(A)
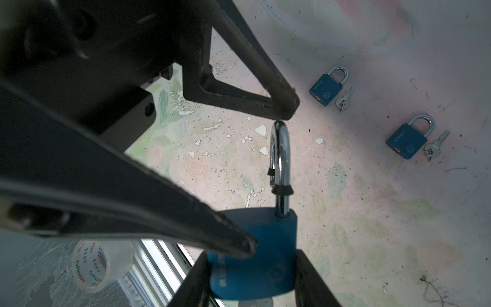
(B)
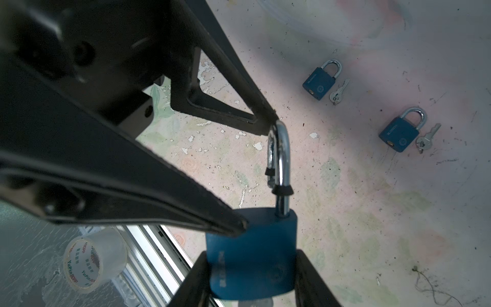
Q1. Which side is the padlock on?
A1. right

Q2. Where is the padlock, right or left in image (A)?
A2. right

